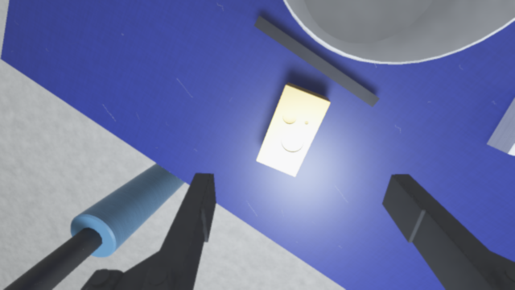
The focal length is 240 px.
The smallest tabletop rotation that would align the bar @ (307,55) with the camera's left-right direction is 32°.
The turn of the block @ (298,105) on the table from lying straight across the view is 70°.
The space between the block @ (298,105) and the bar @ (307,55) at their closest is 0.8 inches.
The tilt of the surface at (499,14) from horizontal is 87°.
